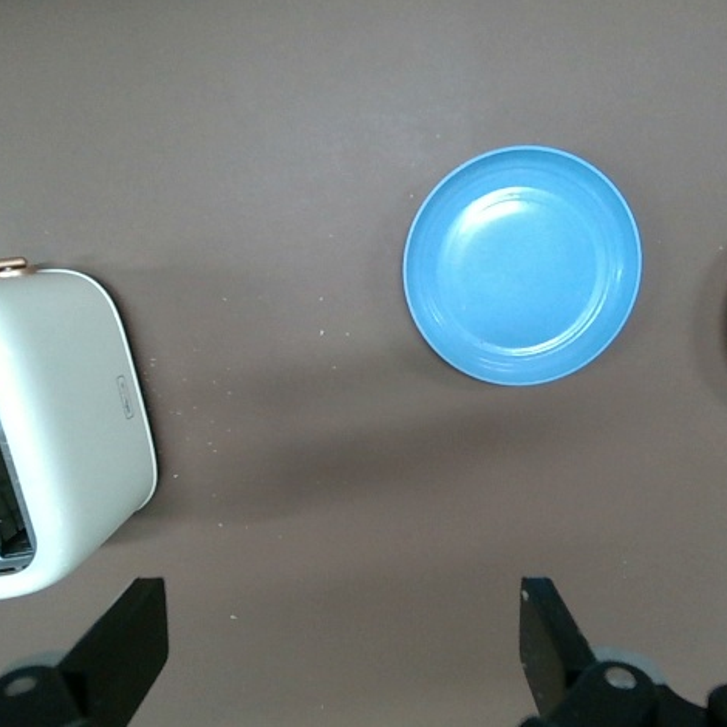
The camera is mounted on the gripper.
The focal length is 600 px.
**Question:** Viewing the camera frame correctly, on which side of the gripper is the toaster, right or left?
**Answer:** Left

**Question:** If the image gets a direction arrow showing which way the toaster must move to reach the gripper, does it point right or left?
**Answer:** Right

